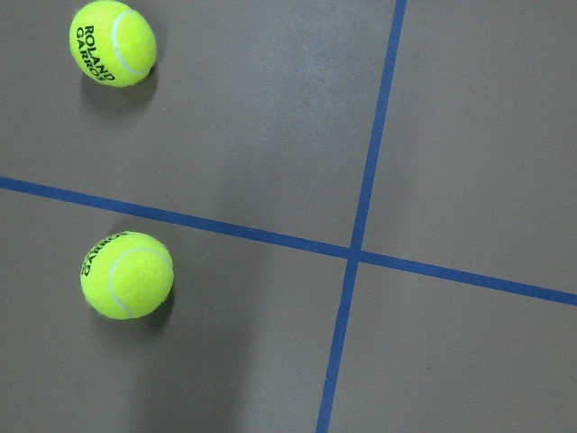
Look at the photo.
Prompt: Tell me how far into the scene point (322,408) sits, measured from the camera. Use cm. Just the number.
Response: 35.7

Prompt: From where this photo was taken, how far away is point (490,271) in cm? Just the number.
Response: 37.6

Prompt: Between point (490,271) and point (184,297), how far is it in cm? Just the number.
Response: 27.5

